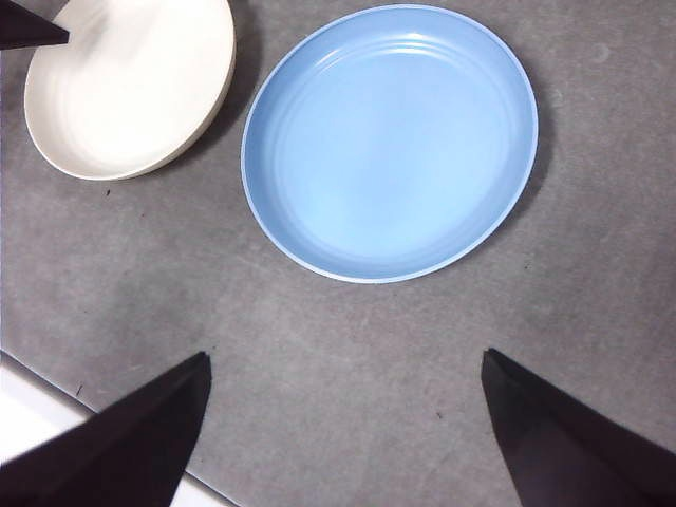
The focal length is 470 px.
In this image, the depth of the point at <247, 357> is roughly 33.4 cm.
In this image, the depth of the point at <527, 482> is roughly 9.9 cm.
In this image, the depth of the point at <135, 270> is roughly 37.6 cm.
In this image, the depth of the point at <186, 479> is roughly 32.2 cm.
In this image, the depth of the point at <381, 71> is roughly 35.3 cm.
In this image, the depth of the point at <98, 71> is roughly 42.6 cm.
